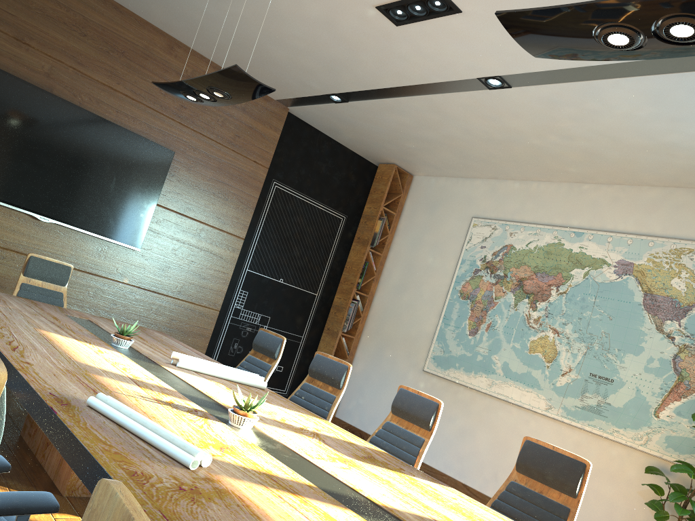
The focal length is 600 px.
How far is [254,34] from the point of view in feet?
18.8

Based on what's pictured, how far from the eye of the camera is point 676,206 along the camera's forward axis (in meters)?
5.96

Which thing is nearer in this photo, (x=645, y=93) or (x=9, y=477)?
(x=9, y=477)

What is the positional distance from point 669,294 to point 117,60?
5.93 m

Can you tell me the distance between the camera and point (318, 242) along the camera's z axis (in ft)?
27.3

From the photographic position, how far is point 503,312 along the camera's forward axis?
22.9 feet

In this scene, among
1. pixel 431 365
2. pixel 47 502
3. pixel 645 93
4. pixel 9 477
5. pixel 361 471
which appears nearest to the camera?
pixel 47 502

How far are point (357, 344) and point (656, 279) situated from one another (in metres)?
3.98

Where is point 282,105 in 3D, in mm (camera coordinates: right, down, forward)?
(-812, -2268, 7456)

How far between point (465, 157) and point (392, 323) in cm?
240

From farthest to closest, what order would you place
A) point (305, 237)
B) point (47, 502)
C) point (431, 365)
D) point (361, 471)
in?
point (305, 237) → point (431, 365) → point (361, 471) → point (47, 502)

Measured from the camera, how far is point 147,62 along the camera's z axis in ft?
20.7

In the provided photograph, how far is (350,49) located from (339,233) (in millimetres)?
3460

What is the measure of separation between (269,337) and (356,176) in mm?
4053

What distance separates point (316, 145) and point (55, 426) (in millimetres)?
6505

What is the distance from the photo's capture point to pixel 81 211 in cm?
608

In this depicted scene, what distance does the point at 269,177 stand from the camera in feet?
25.1

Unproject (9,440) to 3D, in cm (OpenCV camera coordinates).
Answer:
(-216, 98, 385)

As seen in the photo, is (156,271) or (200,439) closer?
(200,439)

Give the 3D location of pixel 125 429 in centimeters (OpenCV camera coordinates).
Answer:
(-78, 49, 211)

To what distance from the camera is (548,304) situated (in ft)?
21.7

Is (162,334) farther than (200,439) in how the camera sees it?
Yes

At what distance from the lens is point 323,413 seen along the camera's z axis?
4.34 metres
